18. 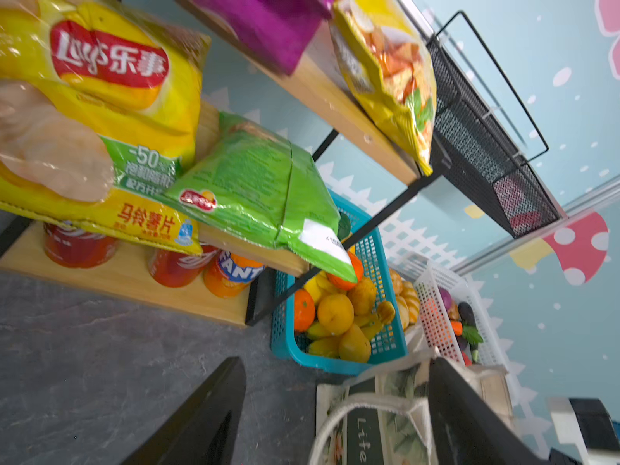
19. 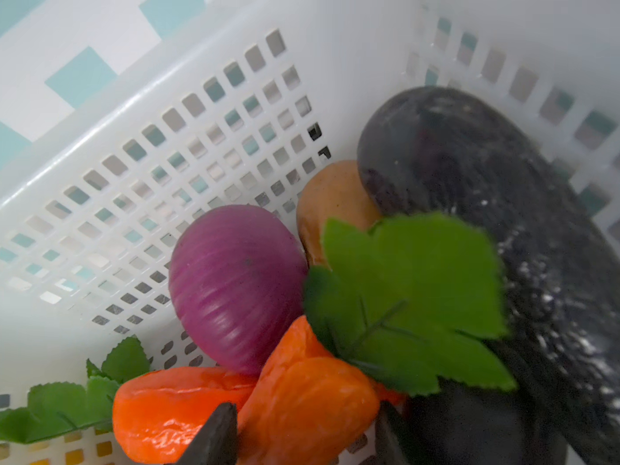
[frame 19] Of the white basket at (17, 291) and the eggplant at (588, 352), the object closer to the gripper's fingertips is the eggplant.
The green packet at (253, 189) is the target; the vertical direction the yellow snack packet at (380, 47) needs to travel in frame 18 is down.
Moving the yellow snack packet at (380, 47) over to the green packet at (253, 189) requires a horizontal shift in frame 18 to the left.
